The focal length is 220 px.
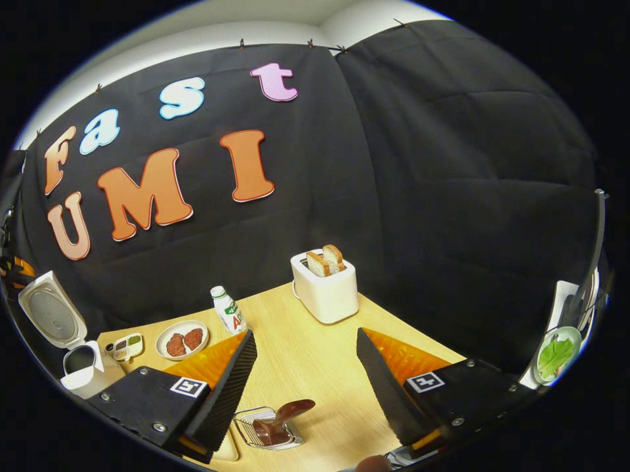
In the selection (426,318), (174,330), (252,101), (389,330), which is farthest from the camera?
(426,318)

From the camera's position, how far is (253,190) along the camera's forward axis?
0.696 metres

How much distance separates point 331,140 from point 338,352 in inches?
32.52

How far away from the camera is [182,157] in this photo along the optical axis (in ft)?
1.823

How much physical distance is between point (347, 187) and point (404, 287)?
580 mm

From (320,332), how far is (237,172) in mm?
619

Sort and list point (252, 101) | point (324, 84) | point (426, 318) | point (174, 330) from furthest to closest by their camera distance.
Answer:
point (426, 318) > point (324, 84) > point (252, 101) > point (174, 330)

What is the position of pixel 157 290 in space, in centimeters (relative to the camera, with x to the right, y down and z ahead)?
(-60.0, 23.7, 60.8)

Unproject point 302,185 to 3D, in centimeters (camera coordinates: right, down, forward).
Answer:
(-4.5, -21.5, 77.0)

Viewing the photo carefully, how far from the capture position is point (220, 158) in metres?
0.617

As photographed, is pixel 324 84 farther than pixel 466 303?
Yes

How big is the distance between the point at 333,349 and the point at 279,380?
0.139m

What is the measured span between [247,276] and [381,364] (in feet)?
2.425

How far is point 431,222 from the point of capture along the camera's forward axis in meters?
0.716

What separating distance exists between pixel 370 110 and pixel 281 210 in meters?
0.668

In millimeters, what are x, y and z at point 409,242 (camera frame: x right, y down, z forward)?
(406, 32, 831)

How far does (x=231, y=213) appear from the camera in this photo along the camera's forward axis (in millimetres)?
681

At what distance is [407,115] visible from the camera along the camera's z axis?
0.640 metres

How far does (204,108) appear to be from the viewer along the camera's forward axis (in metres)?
0.536

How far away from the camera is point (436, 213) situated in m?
0.689

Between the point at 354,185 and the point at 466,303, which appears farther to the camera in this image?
the point at 354,185

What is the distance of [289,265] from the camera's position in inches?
32.36

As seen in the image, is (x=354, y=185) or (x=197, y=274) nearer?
(x=197, y=274)
